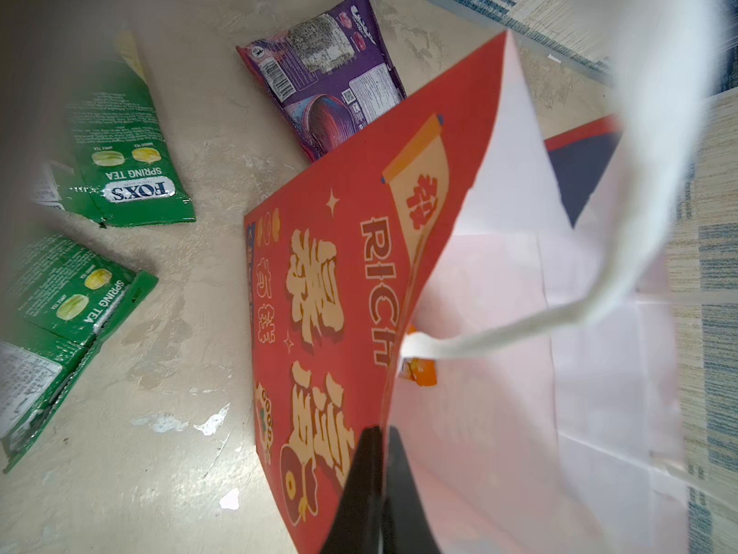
please estimate depth for pixel (275, 42)
Report lengths in inches. Return JSON.

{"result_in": 11.5}

please estimate depth for pixel (220, 260)
Report lengths in inches. Return JSON.

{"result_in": 11.5}

please estimate depth for pixel (407, 209)
Report lengths in inches. Return JSON.

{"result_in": 3.6}

please estimate depth for pixel (37, 122)
Report lengths in inches. Return JSON.

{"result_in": 8.4}

please estimate depth for pixel (481, 125)
Report lengths in inches. Return JSON.

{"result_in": 2.8}

please estimate depth for pixel (713, 534)
Report lengths in inches. Return JSON.

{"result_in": 21.9}

Report the depth value at pixel (463, 165). Report lengths in inches. Return JSON.

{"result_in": 3.0}

